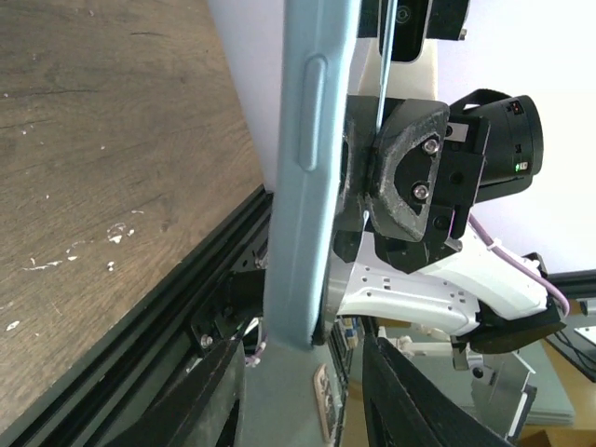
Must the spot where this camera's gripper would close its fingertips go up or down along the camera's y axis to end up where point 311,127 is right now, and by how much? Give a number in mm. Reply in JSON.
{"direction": "up", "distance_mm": 52}

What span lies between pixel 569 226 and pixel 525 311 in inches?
14.74

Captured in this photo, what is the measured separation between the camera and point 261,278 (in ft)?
1.538

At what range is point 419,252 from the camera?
303 mm

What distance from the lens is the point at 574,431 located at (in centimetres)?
298.4

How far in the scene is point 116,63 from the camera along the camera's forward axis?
1.235ft

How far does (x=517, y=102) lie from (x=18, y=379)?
0.382 m

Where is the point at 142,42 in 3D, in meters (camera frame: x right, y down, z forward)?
(-0.186, -0.214, 0.419)

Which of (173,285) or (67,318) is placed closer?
(67,318)

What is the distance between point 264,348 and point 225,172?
28.2 cm

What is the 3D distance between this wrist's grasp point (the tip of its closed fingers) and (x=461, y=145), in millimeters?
148

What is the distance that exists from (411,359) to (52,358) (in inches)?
54.41

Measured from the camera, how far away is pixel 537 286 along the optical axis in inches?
15.07

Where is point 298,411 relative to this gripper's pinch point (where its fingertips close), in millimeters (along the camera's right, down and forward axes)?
(-7, 299, 562)

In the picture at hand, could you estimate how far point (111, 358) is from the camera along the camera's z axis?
31.7 cm

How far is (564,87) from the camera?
1.887 ft

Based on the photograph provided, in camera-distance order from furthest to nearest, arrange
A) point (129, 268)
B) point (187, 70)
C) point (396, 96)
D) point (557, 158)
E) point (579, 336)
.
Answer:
point (579, 336) → point (557, 158) → point (187, 70) → point (129, 268) → point (396, 96)

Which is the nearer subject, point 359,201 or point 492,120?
point 359,201

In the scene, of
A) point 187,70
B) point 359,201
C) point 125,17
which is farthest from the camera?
point 187,70

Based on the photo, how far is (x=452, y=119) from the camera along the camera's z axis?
190 mm

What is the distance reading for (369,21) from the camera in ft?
0.572

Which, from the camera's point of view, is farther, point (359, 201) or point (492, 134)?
point (492, 134)

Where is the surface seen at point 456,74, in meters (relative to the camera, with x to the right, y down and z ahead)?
(0.258, -0.252, 0.602)

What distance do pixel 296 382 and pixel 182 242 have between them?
0.385 metres

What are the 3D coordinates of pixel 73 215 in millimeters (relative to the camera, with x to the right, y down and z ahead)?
(-190, -9, 301)

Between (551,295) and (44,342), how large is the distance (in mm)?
475

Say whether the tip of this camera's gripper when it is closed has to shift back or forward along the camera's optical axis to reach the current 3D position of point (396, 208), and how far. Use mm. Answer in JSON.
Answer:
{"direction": "forward", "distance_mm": 47}
